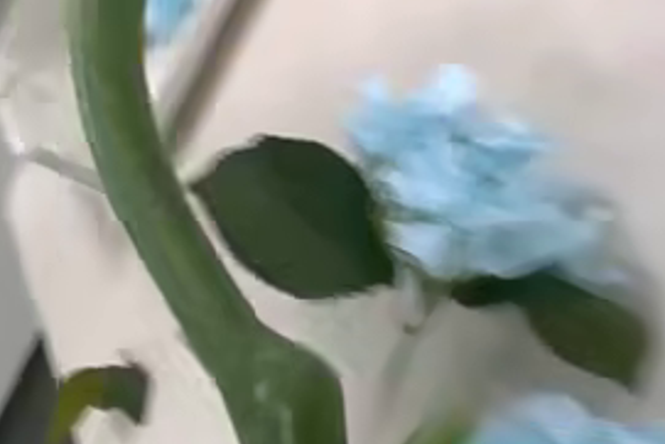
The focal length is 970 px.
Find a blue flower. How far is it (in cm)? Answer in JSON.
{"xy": [450, 187], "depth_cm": 39.0}
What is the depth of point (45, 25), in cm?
100.8
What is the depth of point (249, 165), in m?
0.45
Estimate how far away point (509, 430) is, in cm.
37.4
